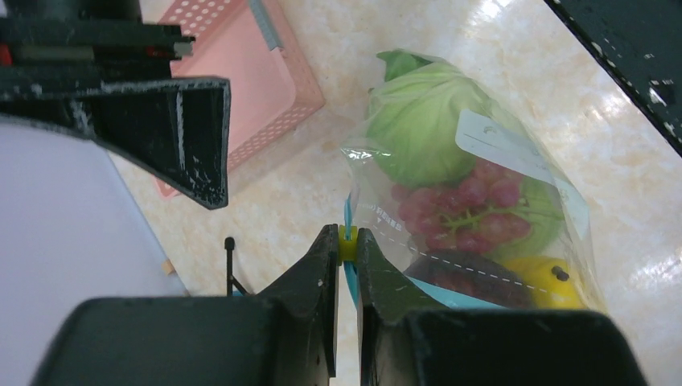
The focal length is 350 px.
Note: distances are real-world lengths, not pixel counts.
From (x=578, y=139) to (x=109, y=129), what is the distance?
1.240 ft

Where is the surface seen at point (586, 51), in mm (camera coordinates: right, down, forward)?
(223, -131, 319)

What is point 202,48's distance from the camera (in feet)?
1.766

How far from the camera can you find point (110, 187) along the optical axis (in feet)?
2.335

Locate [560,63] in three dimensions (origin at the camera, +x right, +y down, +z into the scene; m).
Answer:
(0.205, -0.124, 0.330)

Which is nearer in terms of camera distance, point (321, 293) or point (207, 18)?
point (321, 293)

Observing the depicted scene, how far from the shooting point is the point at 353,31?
421mm

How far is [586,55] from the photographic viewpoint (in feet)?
1.047

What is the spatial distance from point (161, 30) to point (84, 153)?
0.705 meters

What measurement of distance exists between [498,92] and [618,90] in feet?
0.335

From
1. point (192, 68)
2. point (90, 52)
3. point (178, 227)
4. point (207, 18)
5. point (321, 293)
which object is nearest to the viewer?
point (321, 293)

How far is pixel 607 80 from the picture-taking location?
1.033ft

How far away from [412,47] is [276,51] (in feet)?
0.499

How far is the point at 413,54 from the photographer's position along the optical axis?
1.283ft

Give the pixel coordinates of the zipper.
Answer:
(454, 295)

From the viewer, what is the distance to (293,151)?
49.3 cm

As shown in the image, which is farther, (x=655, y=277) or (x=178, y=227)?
(x=178, y=227)

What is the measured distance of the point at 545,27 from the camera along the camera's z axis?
33.0 cm
